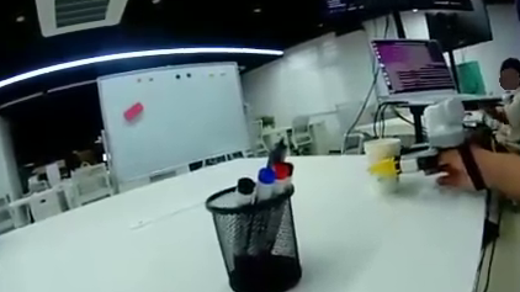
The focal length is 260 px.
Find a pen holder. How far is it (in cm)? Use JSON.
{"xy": [258, 239], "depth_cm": 22.7}
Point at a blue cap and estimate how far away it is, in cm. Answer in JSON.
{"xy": [265, 178], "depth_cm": 21.3}
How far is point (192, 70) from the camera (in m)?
1.436
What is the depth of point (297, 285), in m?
0.249
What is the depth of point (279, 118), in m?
5.810
